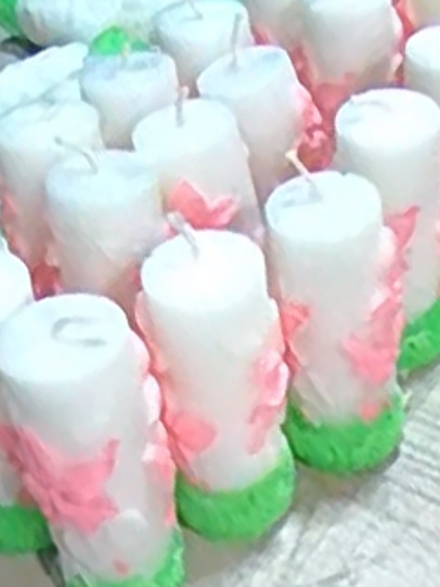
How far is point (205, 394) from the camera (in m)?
0.328
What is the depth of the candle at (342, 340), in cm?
36.6
